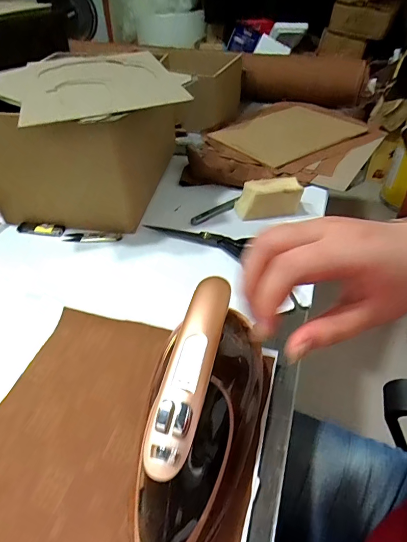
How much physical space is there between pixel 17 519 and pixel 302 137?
107.2 centimetres

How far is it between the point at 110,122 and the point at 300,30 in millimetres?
1350

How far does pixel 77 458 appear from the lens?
35.7 cm

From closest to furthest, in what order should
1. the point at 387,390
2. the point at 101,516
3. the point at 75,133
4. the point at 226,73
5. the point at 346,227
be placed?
the point at 346,227 → the point at 101,516 → the point at 75,133 → the point at 387,390 → the point at 226,73

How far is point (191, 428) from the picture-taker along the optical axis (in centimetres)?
24.7

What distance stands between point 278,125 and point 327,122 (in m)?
0.140

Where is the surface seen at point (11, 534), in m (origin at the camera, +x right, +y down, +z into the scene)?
(-0.167, 0.230, 0.311)

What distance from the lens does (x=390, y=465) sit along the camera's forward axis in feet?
1.482

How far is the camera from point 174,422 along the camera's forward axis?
246 millimetres

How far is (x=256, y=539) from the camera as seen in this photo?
12.11 inches

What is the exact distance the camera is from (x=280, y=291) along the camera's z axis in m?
0.213

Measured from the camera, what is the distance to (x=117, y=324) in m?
0.453

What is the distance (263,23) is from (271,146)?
61.8 centimetres

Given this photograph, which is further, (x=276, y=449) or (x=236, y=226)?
(x=236, y=226)

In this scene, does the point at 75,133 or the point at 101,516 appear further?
the point at 75,133

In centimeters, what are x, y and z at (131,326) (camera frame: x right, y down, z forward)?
(-9.1, 7.1, 45.2)

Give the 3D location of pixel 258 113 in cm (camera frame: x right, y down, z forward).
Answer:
(15.7, -44.8, 101.4)

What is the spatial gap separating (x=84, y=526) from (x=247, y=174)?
59.6cm

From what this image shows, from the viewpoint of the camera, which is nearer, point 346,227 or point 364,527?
point 346,227

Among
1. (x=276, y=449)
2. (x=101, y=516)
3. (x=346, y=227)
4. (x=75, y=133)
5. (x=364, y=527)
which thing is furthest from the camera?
(x=75, y=133)

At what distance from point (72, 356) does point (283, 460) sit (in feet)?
0.876

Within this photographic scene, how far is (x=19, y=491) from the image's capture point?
33.5 centimetres

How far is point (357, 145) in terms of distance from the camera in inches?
35.98
